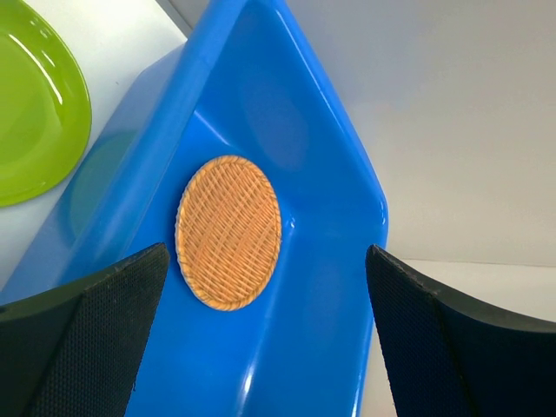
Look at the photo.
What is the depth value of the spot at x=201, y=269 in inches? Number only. 14.3
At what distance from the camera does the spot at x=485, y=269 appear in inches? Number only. 30.6
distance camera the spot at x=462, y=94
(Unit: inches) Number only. 15.1
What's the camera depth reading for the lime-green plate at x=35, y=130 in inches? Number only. 9.6
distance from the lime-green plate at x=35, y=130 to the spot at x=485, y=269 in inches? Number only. 34.0
